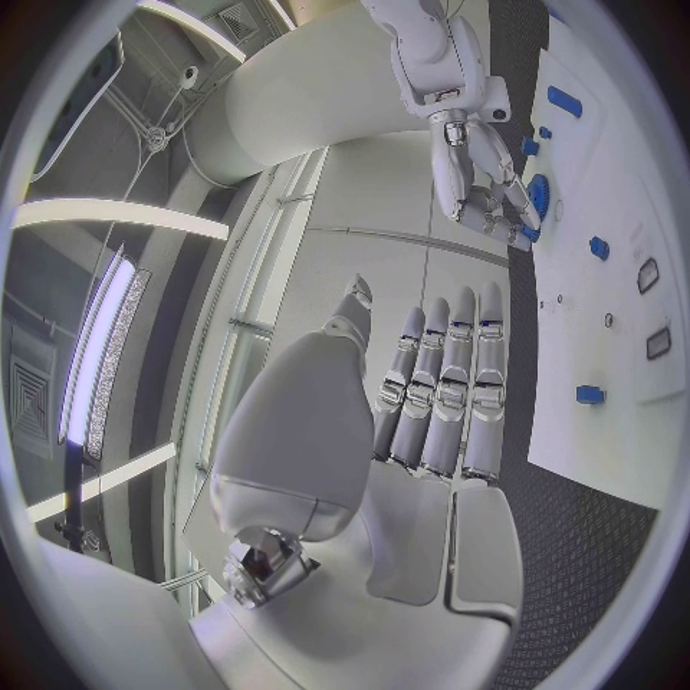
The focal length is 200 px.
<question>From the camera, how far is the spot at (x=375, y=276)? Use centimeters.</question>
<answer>110.7 centimeters.</answer>
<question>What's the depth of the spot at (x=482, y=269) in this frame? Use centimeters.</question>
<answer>93.7 centimeters.</answer>
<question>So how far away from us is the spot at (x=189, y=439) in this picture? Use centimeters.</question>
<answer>162.9 centimeters.</answer>
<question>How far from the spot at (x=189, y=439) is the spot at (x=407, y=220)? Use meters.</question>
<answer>2.621 meters.</answer>
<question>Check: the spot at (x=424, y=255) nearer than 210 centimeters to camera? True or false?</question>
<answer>True.</answer>
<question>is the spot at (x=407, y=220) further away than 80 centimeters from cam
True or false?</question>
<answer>True.</answer>
